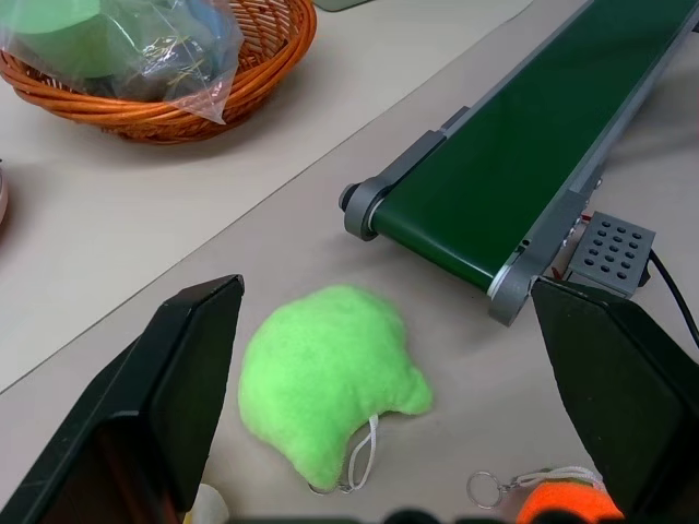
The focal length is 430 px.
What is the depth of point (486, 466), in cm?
22.0
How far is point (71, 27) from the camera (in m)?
0.312
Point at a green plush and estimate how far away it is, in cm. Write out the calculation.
Location: (329, 382)
Edge pixels: (272, 446), (399, 314)
Size in pixels = √((399 − 272)² + (446 − 314)²) = 183 px
Actual size ≈ 9.6 cm
Distance = focal length × actual size / size in pixels = 430 × 9.6 / 183 = 22.6 cm
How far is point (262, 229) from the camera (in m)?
0.332
